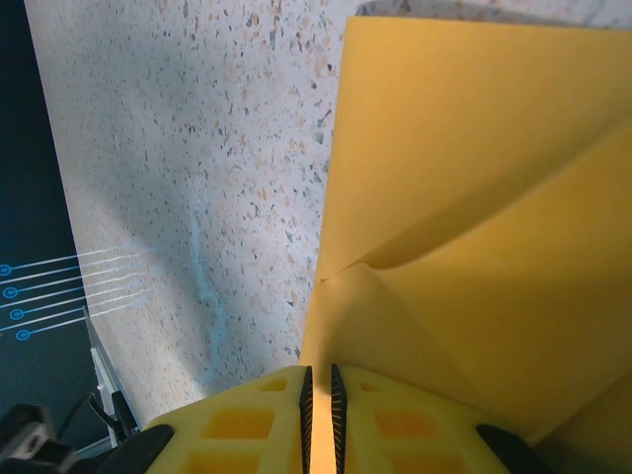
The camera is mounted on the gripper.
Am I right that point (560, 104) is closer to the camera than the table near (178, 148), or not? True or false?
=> true
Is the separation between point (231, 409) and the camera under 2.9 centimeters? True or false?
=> false
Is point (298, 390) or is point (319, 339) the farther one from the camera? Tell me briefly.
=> Out of point (298, 390) and point (319, 339), the one further from the camera is point (319, 339).
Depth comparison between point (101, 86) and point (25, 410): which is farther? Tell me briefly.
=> Comparing point (25, 410) and point (101, 86), the more distant object is point (101, 86).
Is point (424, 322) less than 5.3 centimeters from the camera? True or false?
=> false
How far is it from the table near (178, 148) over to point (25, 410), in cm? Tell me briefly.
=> The actual distance between the table near (178, 148) and point (25, 410) is close to 12 centimeters.
